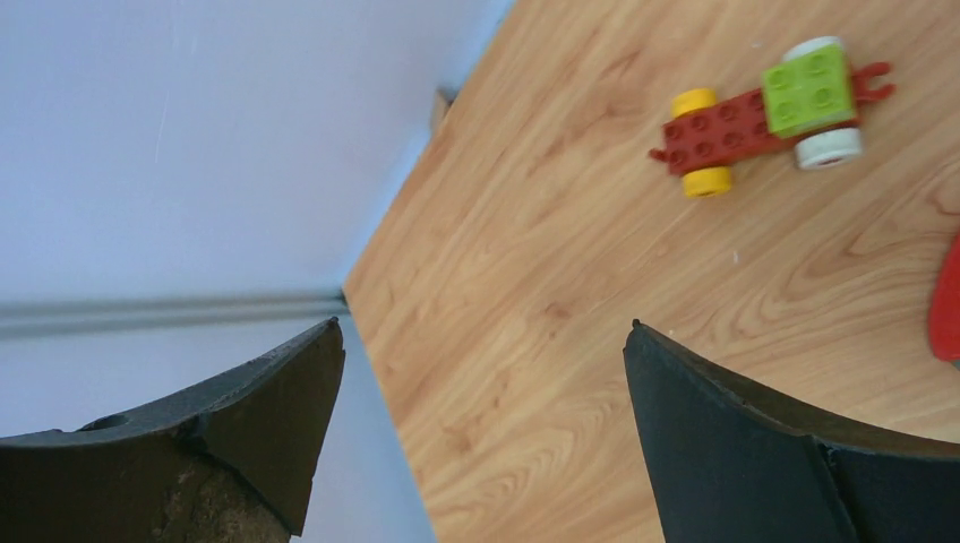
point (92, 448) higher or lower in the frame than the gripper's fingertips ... Lower.
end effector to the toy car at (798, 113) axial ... 13 cm.
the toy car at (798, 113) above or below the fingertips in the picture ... Above.
